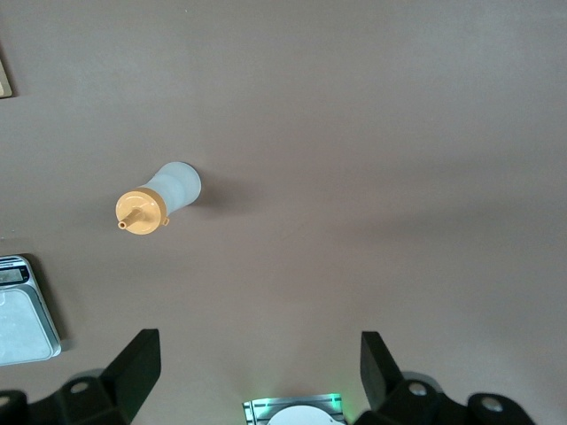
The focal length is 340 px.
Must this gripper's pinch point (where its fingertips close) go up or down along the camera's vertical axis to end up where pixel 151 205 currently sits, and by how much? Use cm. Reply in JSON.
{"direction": "up", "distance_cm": 6.9}

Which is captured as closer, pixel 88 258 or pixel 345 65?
pixel 345 65

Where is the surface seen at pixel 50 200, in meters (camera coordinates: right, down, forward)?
(-0.387, -0.022, 0.558)

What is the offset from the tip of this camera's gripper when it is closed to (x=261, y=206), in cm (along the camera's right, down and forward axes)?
(-2.8, -7.1, 39.4)

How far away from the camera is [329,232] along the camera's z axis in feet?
1.869

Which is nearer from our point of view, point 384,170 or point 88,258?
point 384,170

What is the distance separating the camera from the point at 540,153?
0.527m

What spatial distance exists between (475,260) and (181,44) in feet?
1.906

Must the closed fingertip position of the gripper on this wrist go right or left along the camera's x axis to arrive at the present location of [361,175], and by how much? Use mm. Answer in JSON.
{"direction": "right", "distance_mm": 131}

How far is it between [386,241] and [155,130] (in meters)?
0.410

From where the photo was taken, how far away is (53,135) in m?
0.527

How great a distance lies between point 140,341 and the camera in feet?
0.443

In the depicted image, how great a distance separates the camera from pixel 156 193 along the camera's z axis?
404 millimetres

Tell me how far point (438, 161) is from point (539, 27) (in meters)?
0.221

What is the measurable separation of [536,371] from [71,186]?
903 millimetres

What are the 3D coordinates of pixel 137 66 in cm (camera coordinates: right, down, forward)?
(-21.5, -21.4, 49.5)

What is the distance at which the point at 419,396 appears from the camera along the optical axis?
0.329 ft

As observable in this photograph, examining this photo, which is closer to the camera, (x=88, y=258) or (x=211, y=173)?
(x=211, y=173)

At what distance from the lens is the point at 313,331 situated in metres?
0.629

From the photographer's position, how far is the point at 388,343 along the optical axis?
2.087 feet

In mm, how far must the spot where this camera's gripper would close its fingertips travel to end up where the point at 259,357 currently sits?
529

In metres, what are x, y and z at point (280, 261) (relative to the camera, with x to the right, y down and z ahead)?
(-0.009, 0.082, 0.587)

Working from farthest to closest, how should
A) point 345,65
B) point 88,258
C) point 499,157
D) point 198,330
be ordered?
point 198,330, point 88,258, point 499,157, point 345,65

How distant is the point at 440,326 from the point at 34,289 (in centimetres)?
72.1

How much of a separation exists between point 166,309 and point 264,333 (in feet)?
0.603

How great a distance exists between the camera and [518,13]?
47.0 cm

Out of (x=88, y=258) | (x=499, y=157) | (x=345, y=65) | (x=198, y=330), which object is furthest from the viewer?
(x=198, y=330)
